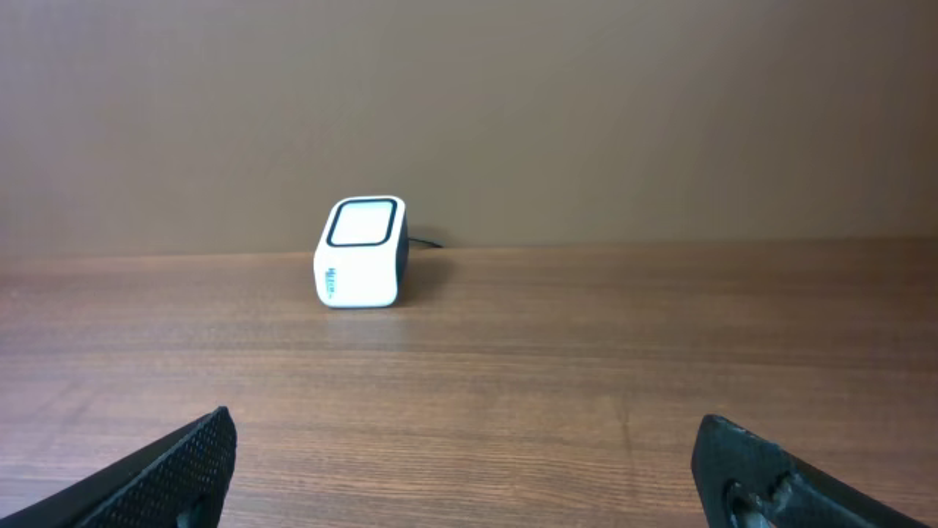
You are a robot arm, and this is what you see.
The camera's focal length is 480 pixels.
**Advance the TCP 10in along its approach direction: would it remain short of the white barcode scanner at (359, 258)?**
yes

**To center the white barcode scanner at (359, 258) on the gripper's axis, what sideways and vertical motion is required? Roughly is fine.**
11cm left, 13cm down.

